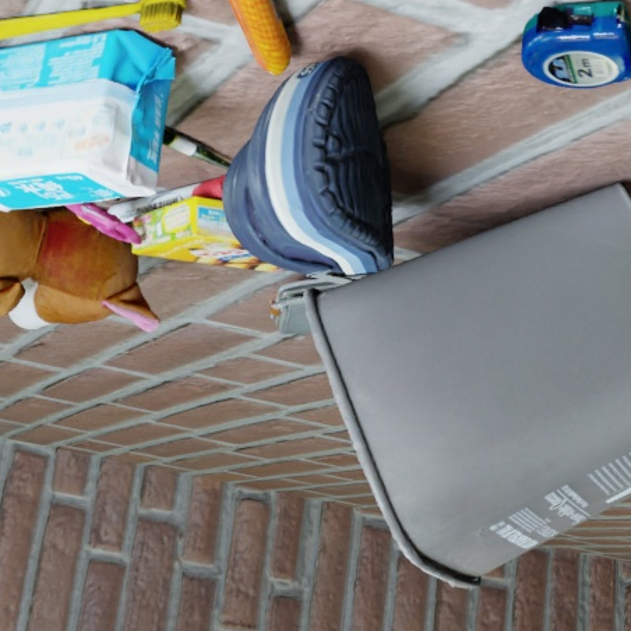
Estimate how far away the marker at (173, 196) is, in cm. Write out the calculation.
Opposite edges: (111, 214), (223, 184)
True size parallel to the image plane ~ 8.8 cm
Size in the image = sqrt((223 - 111)**2 + (214 - 184)**2) = 116 px
Focal length ~ 1280 px
Distance = focal length * true size / size in the image = 1280 * 8.8 / 116 = 97.1 cm
